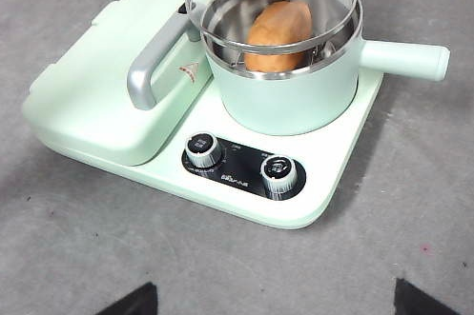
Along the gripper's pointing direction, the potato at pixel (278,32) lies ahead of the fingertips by 33.6 cm.
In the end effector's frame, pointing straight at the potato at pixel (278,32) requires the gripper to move up.
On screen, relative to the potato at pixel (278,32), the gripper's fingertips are lower.
